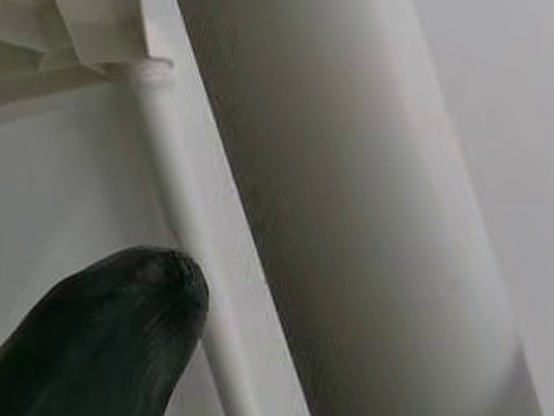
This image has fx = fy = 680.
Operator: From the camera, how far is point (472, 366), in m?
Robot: Roughly 0.078 m.
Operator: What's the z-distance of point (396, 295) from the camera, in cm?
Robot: That's 7.8 cm.
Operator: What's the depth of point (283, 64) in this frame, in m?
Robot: Roughly 0.080 m from the viewpoint.
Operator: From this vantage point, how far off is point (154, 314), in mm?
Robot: 84 mm or so.
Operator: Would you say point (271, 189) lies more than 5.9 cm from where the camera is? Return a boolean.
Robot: True
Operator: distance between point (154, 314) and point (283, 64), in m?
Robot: Best guess: 0.034 m.
